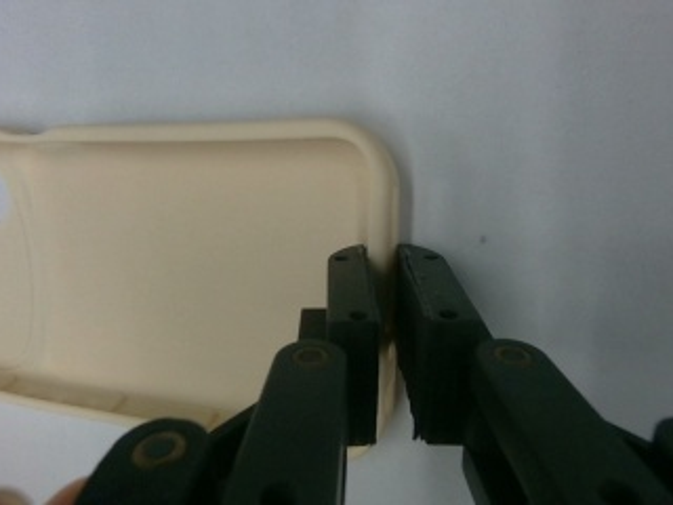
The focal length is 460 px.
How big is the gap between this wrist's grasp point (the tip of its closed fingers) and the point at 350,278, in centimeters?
3.1

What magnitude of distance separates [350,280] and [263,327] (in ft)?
0.165

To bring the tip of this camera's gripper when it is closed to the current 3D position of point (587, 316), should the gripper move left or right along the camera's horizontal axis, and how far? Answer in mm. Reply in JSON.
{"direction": "right", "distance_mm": 44}

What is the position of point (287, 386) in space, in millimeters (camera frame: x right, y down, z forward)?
(-7, 18, 61)

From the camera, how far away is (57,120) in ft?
0.445

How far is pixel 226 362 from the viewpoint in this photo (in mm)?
131

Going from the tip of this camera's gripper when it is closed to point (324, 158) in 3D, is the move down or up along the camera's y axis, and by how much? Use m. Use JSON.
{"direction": "up", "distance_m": 0.031}

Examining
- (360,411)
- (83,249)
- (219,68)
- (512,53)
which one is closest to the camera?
(360,411)

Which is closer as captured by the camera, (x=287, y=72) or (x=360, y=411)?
(x=360, y=411)

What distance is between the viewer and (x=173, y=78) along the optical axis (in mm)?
122

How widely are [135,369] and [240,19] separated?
106 mm

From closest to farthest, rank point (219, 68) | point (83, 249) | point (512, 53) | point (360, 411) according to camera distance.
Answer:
point (360, 411) → point (512, 53) → point (219, 68) → point (83, 249)

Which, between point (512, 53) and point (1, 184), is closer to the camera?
point (512, 53)

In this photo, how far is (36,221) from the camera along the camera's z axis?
145 mm

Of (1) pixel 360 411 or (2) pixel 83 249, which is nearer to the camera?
(1) pixel 360 411

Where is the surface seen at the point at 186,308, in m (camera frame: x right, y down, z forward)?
(-0.043, 0.016, 0.133)

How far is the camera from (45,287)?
14.9 centimetres

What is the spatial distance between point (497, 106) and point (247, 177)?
0.063 m

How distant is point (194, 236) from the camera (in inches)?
5.02

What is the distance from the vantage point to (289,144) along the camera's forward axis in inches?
4.50

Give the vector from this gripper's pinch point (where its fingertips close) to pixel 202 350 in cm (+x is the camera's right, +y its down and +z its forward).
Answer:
(-5.0, 2.1, 2.0)

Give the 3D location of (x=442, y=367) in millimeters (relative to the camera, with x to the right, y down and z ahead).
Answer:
(16, 18, 70)

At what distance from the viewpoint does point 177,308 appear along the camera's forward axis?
133 millimetres

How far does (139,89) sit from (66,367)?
9.4 centimetres

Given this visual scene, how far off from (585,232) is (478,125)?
0.033 meters

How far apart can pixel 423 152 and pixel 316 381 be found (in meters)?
0.063

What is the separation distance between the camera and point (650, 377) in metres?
0.098
